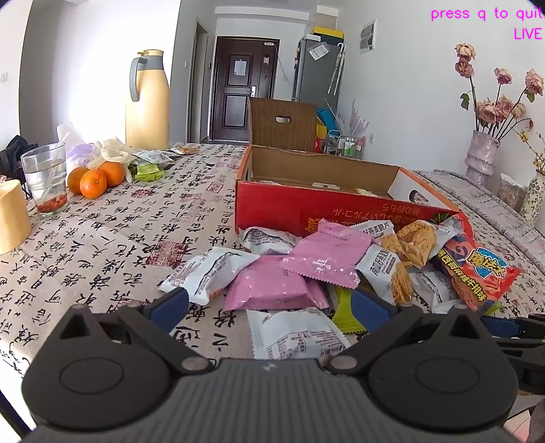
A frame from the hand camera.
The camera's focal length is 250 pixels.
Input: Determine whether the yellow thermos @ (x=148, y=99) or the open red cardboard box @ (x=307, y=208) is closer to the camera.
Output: open red cardboard box
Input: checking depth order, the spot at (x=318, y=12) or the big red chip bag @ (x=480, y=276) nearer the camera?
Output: big red chip bag @ (x=480, y=276)
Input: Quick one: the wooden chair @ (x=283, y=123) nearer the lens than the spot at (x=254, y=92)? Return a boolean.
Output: true
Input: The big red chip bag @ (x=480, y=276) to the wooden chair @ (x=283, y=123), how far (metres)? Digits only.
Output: 1.25
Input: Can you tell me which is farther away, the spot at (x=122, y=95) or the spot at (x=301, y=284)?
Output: spot at (x=122, y=95)
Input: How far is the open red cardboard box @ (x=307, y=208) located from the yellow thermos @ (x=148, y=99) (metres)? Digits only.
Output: 0.57
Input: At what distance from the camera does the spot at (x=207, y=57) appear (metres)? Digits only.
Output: 3.48
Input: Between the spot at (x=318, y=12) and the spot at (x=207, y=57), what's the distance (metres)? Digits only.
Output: 1.95
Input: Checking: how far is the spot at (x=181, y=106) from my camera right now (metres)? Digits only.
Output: 2.87
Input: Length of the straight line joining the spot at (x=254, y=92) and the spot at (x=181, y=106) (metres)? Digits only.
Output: 1.94
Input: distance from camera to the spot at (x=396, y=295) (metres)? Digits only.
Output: 0.20
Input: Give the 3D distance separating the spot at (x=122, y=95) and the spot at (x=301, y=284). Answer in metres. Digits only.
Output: 3.11
